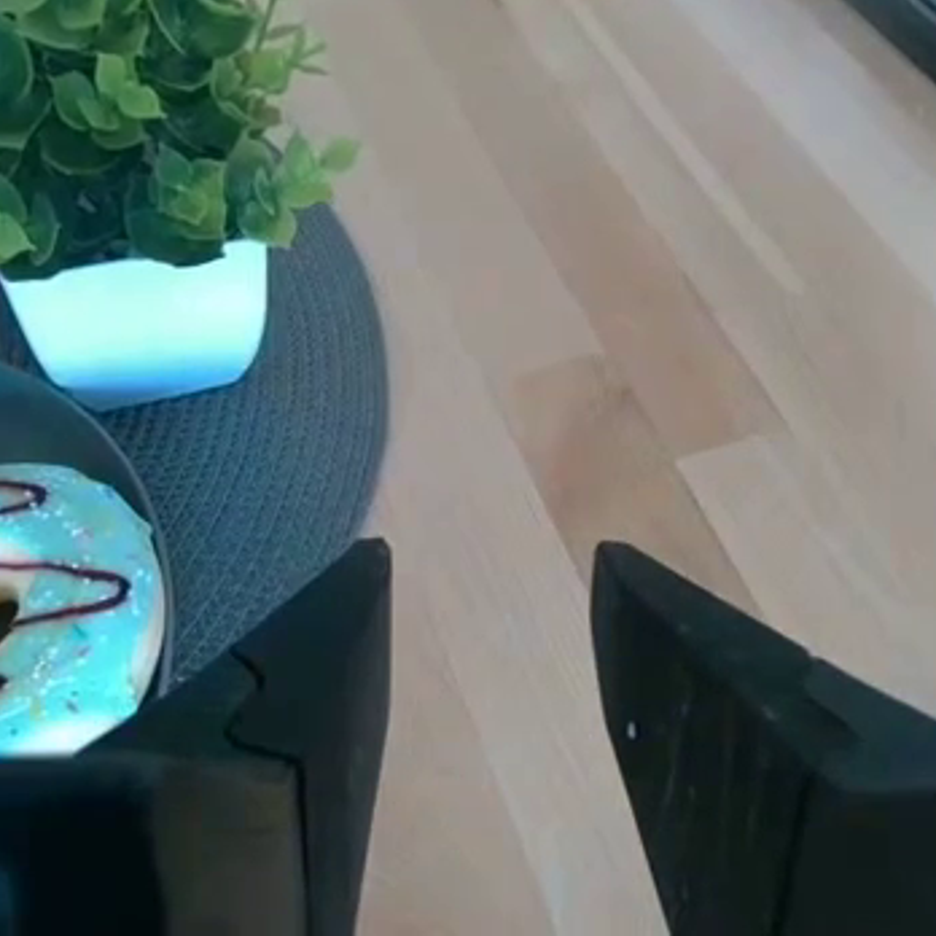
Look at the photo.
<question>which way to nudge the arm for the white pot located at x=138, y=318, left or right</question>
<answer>The answer is left.</answer>
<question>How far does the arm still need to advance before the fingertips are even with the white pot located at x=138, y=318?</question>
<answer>Roughly 13.3 cm.</answer>
